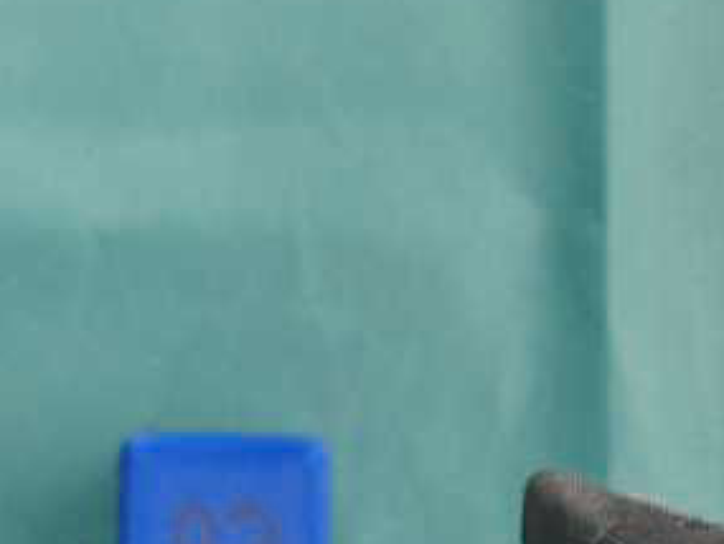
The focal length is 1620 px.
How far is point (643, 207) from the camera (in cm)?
34.9
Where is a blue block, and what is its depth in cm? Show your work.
Pixel: (224, 537)
Opposite edges: (118, 536), (328, 536)
Size in pixels = 328 - 118 = 210 px
Real size ≈ 3.9 cm
Depth = focal length × real size / size in pixels = 1620 × 3.9 / 210 = 30.1 cm
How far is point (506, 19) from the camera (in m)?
0.350
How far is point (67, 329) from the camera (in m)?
0.346
